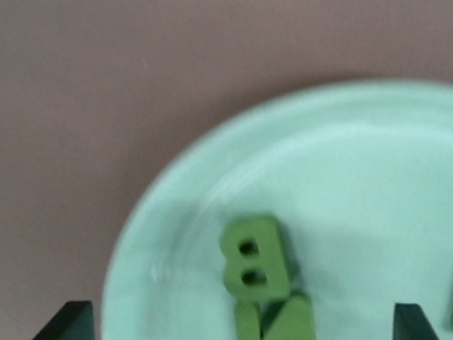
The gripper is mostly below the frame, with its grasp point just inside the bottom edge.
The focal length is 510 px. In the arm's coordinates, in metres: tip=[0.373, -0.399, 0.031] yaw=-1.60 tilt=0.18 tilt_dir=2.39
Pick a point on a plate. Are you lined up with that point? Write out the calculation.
Plate: pixel (403, 187)
Going straight down, the gripper lands at: (255, 293)
Error right in the picture ≈ 0.053 m
Error up in the picture ≈ 0.040 m
Picture right, in the arm's axes = (cos(yaw), sin(yaw)) = (cos(-1.60), sin(-1.60)) = (-0.029, -1.000)
Picture up, in the arm's axes = (-sin(yaw), cos(yaw)) = (1.000, -0.029)
Move = error right × picture right + error up × picture up = 0.053 × (-0.029, -1.000) + 0.040 × (1.000, -0.029) = (0.038, -0.054) m
Target = tip + move = (0.373, -0.399) + (0.038, -0.054) = (0.411, -0.453) m
Distance to move = √(0.038² + (-0.054)²) = 0.066 m
Lined up (within 0.02 m)? 0.066 ≥ 0.02, so no
